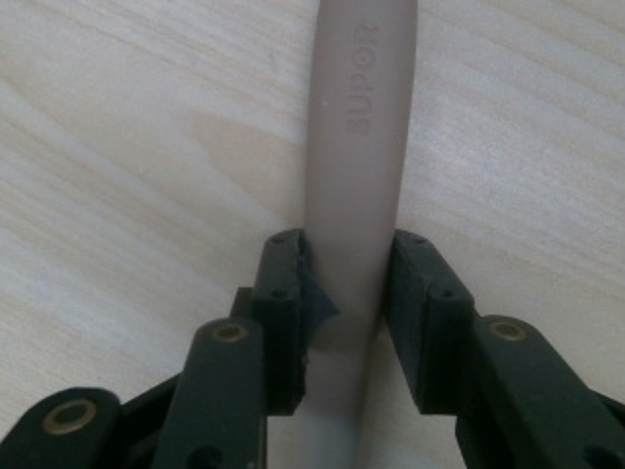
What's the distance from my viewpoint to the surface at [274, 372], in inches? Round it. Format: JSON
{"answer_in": 3}

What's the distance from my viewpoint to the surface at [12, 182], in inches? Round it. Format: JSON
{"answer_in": 5}

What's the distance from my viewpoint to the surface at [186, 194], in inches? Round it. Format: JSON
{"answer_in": 5}

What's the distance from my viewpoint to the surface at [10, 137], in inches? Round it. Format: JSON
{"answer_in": 5}

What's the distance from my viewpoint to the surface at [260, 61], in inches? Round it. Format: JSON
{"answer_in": 5}

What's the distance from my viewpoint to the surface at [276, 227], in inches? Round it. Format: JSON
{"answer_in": 5}

